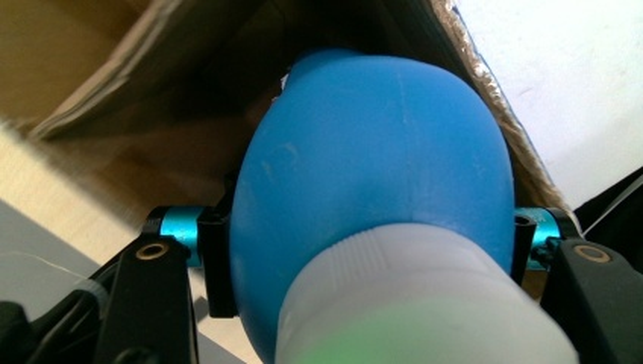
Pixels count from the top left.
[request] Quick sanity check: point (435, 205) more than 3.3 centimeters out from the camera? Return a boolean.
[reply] True
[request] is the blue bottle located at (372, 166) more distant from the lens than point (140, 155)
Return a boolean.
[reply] False
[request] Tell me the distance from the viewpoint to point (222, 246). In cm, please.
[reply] 9.3 centimeters
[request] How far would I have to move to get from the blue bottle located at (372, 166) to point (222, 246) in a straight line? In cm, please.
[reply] 4.8 centimeters
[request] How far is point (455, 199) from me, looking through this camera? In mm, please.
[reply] 78 millimeters
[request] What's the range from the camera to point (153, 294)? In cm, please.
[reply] 6.8 centimeters
